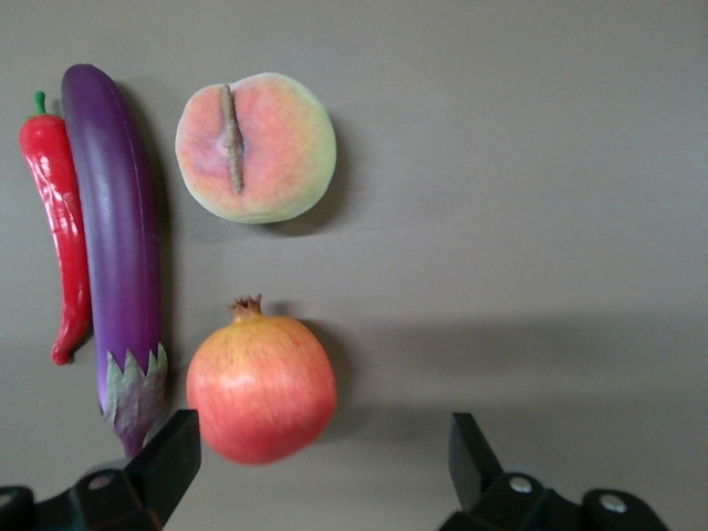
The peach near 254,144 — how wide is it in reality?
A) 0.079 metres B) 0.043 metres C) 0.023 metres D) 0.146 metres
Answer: A
